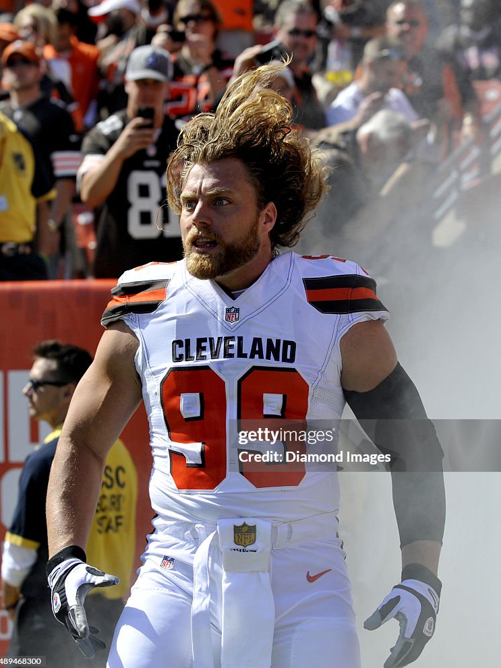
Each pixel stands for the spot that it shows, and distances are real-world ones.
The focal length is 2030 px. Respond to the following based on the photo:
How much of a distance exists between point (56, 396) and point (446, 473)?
1877 mm

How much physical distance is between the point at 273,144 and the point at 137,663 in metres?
1.58

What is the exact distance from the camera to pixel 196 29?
12.3 metres

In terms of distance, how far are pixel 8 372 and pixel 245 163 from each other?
4.02 metres

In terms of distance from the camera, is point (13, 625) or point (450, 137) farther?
point (450, 137)

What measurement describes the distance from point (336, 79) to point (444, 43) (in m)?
1.45

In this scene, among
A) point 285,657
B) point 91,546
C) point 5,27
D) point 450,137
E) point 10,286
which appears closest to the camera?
point 285,657

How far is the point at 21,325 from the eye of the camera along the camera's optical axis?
945 cm

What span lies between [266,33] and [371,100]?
3.29m

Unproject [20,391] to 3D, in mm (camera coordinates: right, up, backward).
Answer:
(-1052, -265, -9304)

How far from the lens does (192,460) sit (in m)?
5.18

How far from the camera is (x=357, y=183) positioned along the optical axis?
10.4 metres

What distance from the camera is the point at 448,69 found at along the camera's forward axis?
39.2ft

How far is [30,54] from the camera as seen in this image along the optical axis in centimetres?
1279

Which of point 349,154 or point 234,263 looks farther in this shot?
point 349,154

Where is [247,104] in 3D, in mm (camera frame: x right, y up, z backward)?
(-8, 640, -5675)

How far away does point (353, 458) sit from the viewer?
599 centimetres

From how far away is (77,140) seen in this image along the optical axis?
1252 cm

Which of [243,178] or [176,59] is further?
[176,59]

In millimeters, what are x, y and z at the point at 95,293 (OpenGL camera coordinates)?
(-720, 188, -9436)

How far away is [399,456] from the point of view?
5404mm

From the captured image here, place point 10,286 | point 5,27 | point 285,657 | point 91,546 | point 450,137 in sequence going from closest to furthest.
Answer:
point 285,657
point 91,546
point 10,286
point 450,137
point 5,27

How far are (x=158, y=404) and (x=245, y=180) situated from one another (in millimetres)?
665
